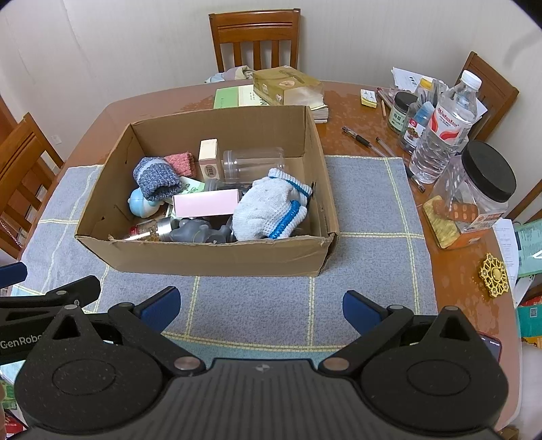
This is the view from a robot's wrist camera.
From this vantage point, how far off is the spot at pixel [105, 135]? 51.8 cm
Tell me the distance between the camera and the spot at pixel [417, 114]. 35.4 cm
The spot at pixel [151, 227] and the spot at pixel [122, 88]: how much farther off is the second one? 75.7 cm
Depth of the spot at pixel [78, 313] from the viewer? 7.0 cm
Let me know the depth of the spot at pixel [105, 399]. 3.7 cm
